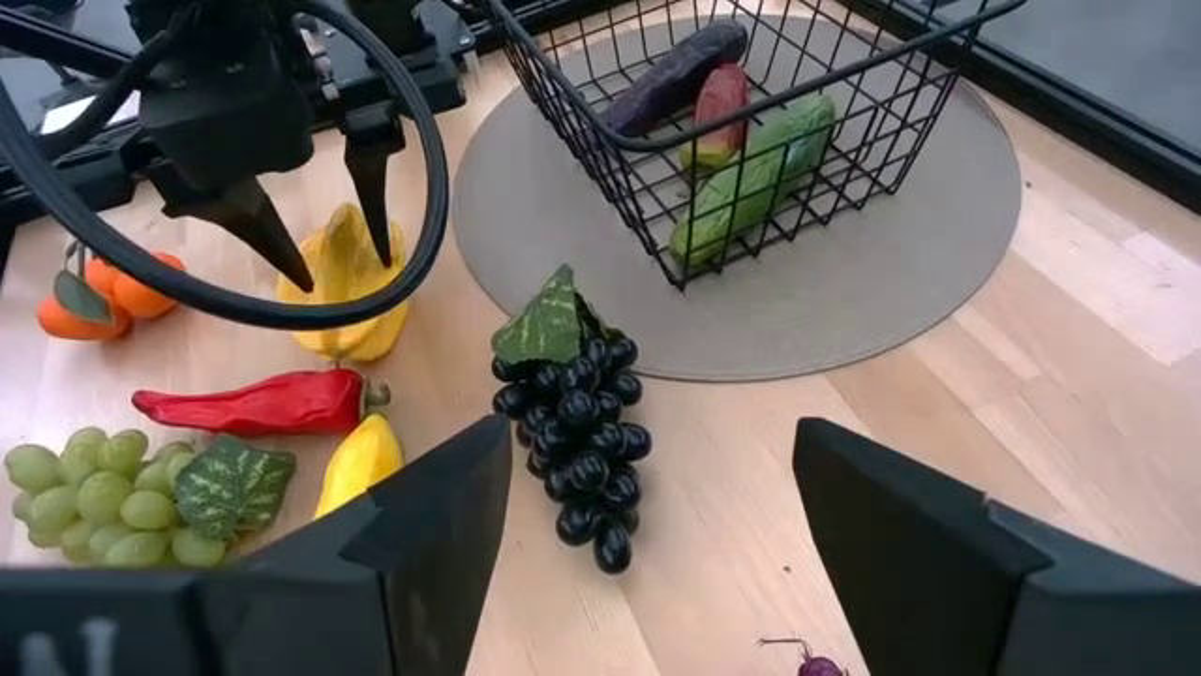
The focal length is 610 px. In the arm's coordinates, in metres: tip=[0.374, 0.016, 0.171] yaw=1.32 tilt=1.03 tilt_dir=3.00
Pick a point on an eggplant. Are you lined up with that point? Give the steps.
Eggplant: pixel (665, 91)
Going straight down, the gripper lands at: (701, 648)
Error right in the picture ≈ 0.012 m, ignoring height (the point only appears left of the landing spot because of the viewpoint)
Error up in the picture ≈ 0.365 m
Picture right, in the arm's axes = (cos(yaw), sin(yaw)) = (cos(1.32), sin(1.32)) = (0.248, 0.969)
Picture up, in the arm's axes = (-sin(yaw), cos(yaw)) = (-0.969, 0.248)
Move = error right × picture right + error up × picture up = 0.012 × (0.248, 0.969) + 0.365 × (-0.969, 0.248) = (-0.351, 0.102) m
Target = tip + move = (0.374, 0.016) + (-0.351, 0.102) = (0.023, 0.118) m
Distance to move = √((-0.351)² + 0.102²) = 0.366 m
Lined up (within 0.02 m)? 0.366 ≥ 0.02, so no
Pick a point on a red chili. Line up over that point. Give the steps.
Red chili: pixel (306, 402)
Going straight down, the gripper lands at: (701, 648)
Error right in the picture ≈ -0.189 m
Error up in the picture ≈ 0.114 m
Picture right, in the arm's axes = (cos(yaw), sin(yaw)) = (cos(1.32), sin(1.32)) = (0.248, 0.969)
Picture up, in the arm's axes = (-sin(yaw), cos(yaw)) = (-0.969, 0.248)
Move = error right × picture right + error up × picture up = -0.189 × (0.248, 0.969) + 0.114 × (-0.969, 0.248) = (-0.157, -0.155) m
Target = tip + move = (0.374, 0.016) + (-0.157, -0.155) = (0.217, -0.139) m
Distance to move = √((-0.157)² + (-0.155)²) = 0.221 m
Lined up before moving (within 0.02 m)? 0.221 ≥ 0.02, so no
